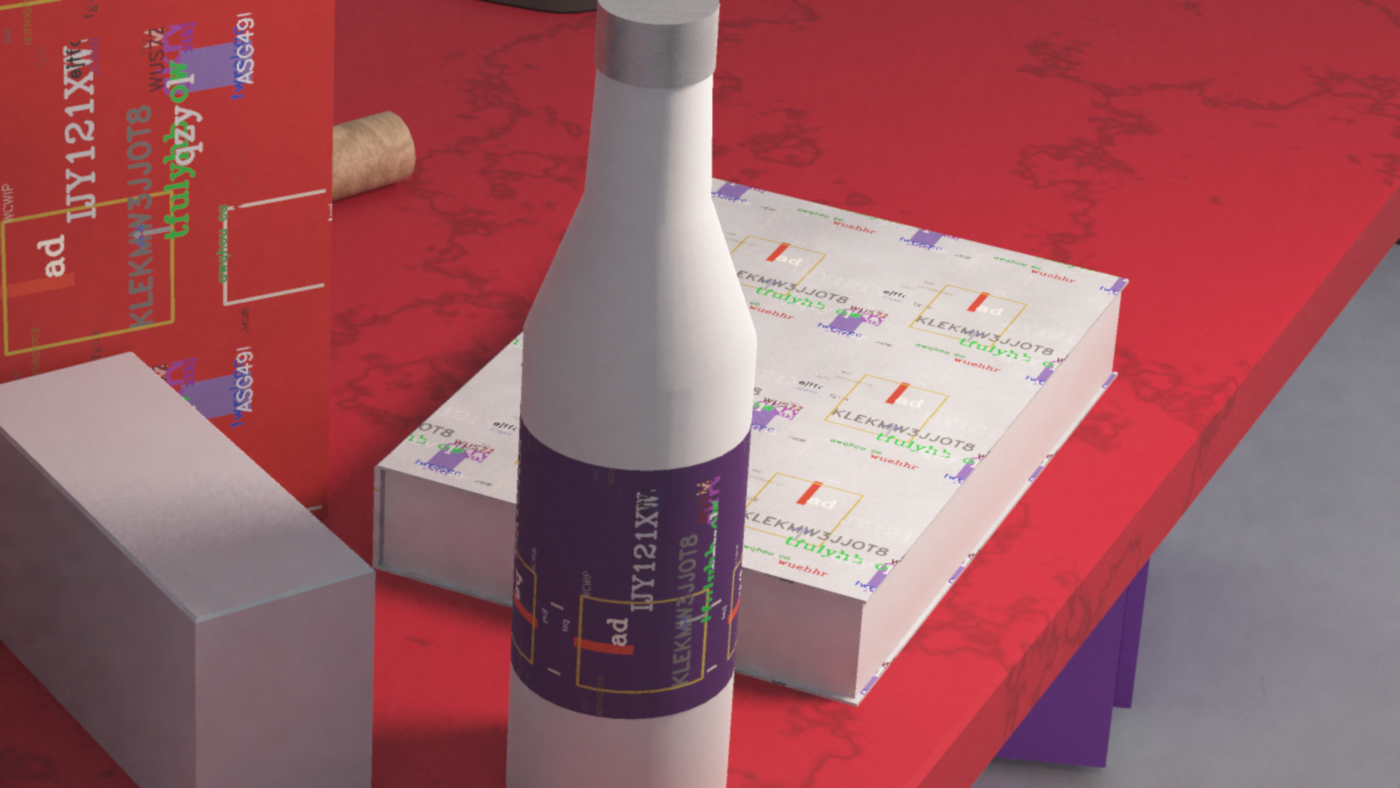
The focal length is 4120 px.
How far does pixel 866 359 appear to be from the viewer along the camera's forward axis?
1.27m

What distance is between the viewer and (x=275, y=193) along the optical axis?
3.856 feet

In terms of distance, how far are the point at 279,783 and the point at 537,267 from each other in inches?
13.30

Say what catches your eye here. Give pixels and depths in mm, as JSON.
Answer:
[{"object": "bottle", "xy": [634, 439], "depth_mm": 1037}]

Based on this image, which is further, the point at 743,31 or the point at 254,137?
the point at 743,31

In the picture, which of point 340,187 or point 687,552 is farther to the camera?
point 340,187

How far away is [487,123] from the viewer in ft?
4.88

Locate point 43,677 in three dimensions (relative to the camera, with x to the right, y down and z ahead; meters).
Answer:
(-0.182, 0.079, 1.146)

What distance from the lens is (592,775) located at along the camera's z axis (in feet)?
3.57

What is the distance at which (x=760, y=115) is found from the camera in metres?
1.51

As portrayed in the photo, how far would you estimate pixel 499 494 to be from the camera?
3.891ft

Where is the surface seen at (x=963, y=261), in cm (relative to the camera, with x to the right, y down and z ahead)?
(8.5, -4.3, 133.3)

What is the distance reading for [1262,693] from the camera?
253.1cm

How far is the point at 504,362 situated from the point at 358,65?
30.0cm

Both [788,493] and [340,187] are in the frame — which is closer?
[788,493]

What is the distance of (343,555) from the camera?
108.2cm

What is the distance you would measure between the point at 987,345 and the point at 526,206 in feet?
0.71

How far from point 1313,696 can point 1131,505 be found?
4.239 ft
